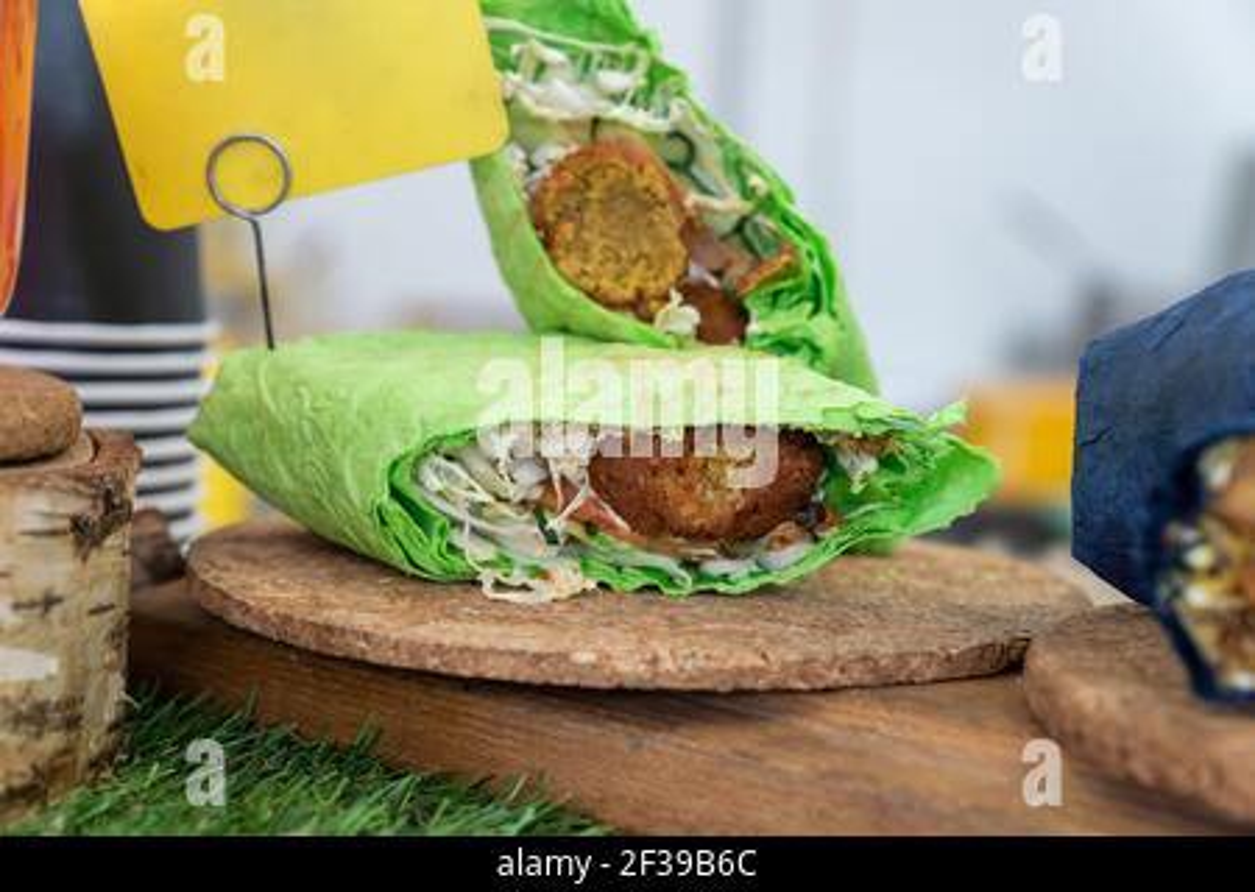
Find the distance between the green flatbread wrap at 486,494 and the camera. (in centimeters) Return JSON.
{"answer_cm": 52.5}
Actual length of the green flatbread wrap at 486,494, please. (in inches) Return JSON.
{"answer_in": 6.6}
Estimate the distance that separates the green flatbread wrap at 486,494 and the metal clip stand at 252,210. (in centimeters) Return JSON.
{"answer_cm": 8.6}
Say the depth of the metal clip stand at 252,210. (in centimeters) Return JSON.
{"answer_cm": 55.3}
